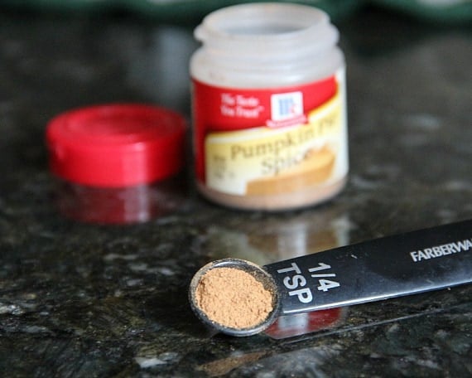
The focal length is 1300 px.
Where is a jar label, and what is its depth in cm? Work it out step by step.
Location: (270, 138)
Opposite edges: (195, 142), (346, 131)
Size in pixels = sqrt((346 - 195)^2 + (142 - 131)^2) = 151 px
True size ≈ 4.3 cm
Depth = focal length * true size / size in pixels = 1300 * 4.3 / 151 = 37.0 cm
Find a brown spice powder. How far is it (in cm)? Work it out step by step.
Location: (233, 298)
Opposite edges: (197, 285), (271, 311)
Size in pixels = sqrt((271 - 197)^2 + (311 - 285)^2) = 78 px
True size ≈ 1.9 cm
Depth = focal length * true size / size in pixels = 1300 * 1.9 / 78 = 31.7 cm
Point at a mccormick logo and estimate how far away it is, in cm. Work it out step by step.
Location: (286, 109)
Opposite edges: (268, 126), (302, 94)
Size in pixels = sqrt((302 - 268)^2 + (126 - 94)^2) = 47 px
True size ≈ 1.3 cm
Depth = focal length * true size / size in pixels = 1300 * 1.3 / 47 = 36.0 cm
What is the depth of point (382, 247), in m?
0.33
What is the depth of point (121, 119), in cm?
42.3
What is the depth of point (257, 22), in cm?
38.9
